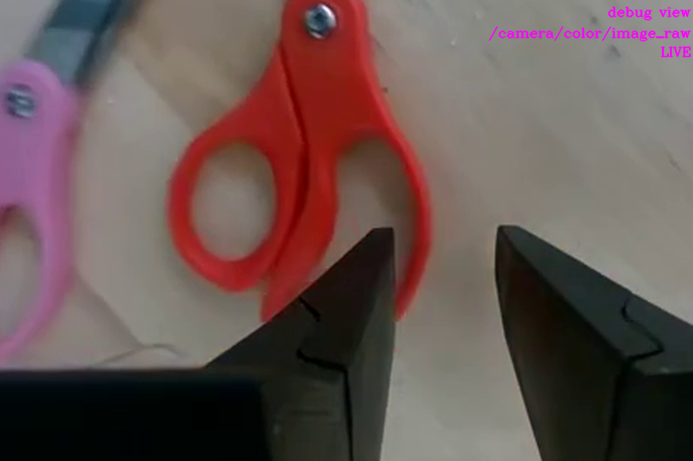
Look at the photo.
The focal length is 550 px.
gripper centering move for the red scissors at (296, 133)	Left by 32 mm; up by 23 mm.
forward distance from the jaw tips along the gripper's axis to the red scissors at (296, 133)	11 mm.
